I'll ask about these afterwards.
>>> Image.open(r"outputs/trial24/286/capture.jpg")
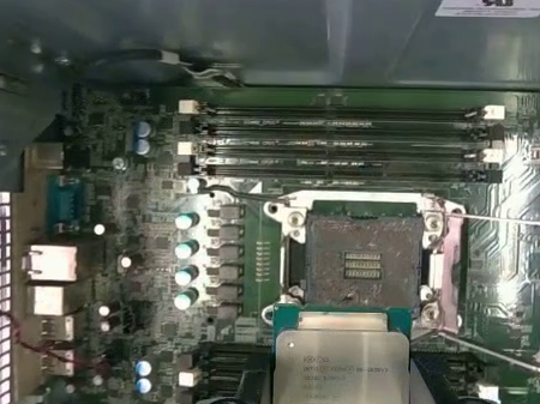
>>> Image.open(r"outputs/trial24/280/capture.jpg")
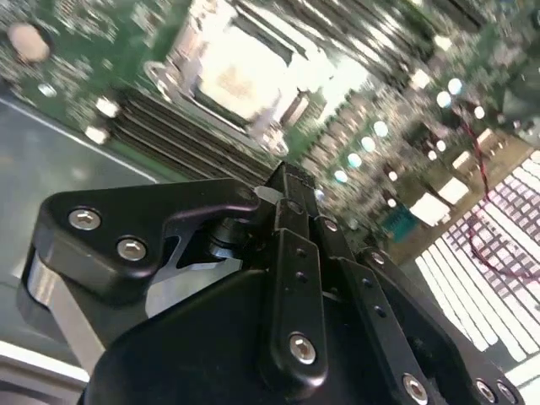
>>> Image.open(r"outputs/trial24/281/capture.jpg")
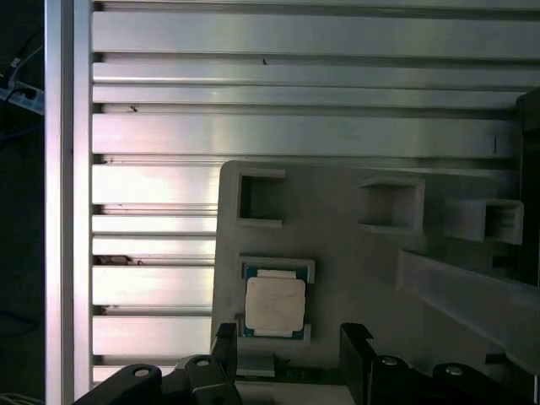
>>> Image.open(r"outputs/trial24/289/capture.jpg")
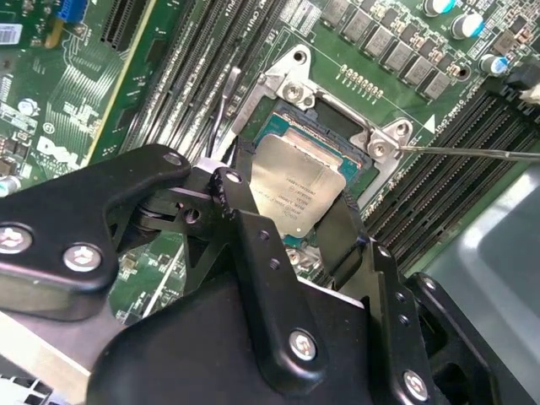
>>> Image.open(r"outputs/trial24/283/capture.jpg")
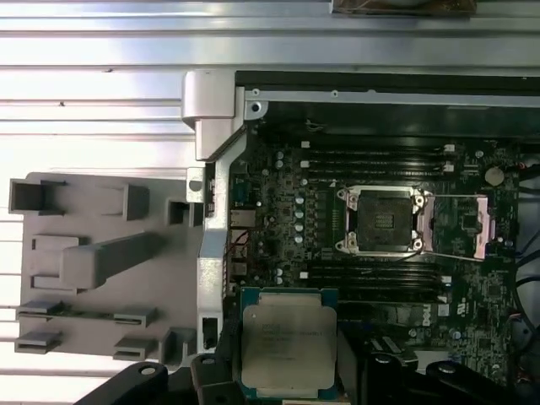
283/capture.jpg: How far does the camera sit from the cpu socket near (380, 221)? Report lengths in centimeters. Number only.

35.8

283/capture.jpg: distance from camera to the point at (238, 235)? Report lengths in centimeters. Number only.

33.9

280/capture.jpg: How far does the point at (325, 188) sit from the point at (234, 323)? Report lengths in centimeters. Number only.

18.7

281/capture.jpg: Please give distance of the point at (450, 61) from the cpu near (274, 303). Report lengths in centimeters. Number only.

23.5

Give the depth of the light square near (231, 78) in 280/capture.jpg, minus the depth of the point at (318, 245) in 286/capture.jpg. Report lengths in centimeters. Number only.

-4.3

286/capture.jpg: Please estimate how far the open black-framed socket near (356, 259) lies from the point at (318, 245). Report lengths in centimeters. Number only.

2.1

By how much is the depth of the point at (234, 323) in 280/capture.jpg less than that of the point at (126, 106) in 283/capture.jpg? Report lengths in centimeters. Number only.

31.3

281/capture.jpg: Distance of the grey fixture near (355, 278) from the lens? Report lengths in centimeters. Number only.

25.9

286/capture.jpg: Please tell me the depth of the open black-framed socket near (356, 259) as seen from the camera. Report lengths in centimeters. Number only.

24.2

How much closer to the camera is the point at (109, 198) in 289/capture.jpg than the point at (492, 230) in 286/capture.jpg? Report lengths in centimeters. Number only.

15.6

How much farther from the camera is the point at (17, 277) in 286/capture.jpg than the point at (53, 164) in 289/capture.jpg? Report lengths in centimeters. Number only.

6.8

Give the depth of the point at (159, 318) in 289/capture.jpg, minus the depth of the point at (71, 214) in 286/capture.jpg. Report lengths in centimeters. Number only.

-19.5

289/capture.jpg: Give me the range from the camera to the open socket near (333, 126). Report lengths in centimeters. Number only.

15.1

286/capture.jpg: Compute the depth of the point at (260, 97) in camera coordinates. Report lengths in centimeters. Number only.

24.7

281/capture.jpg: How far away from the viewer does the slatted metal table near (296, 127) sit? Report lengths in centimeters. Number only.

26.3

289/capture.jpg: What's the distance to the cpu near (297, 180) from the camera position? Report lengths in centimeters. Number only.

14.9

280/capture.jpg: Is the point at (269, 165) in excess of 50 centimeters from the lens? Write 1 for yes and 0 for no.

0

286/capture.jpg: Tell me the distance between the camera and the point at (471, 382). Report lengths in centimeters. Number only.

23.0

